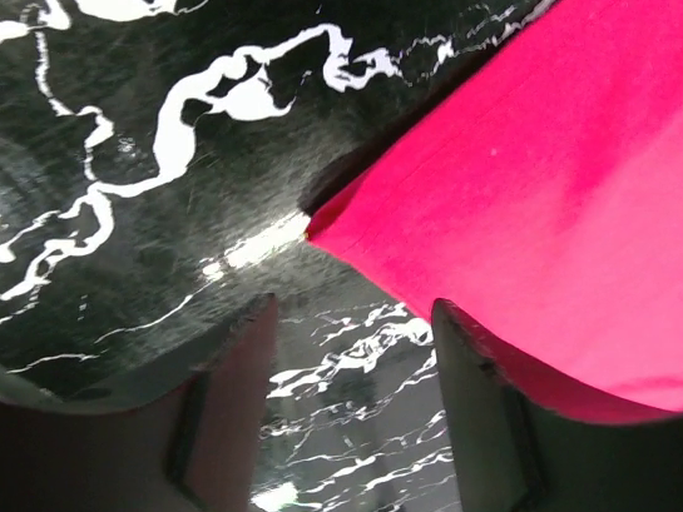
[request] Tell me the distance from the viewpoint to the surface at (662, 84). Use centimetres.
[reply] 16.4 centimetres
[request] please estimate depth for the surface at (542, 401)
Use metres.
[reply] 0.072 metres
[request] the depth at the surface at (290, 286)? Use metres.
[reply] 0.198 metres
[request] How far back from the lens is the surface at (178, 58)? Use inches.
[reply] 5.2 inches
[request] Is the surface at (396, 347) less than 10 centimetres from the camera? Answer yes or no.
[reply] no
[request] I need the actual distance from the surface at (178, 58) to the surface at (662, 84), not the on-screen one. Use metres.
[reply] 0.161 metres
